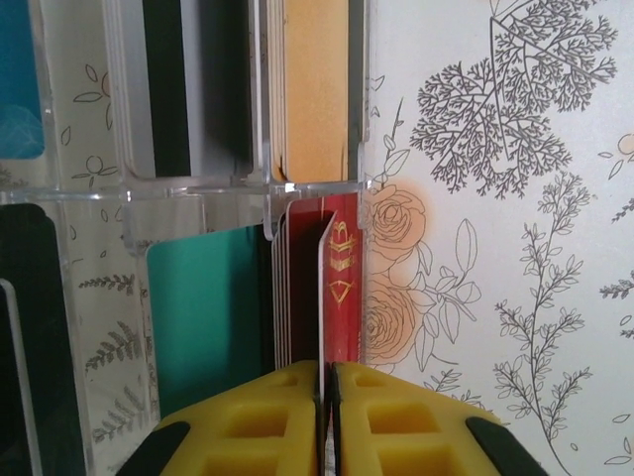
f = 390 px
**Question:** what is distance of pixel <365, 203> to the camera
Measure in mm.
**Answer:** 148

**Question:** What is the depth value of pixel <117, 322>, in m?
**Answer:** 0.163

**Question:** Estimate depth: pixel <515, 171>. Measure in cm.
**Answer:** 14.3

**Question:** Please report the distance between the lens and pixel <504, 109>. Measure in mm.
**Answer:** 140

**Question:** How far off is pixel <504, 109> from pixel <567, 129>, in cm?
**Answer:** 2.4

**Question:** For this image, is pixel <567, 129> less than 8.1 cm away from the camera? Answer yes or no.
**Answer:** No

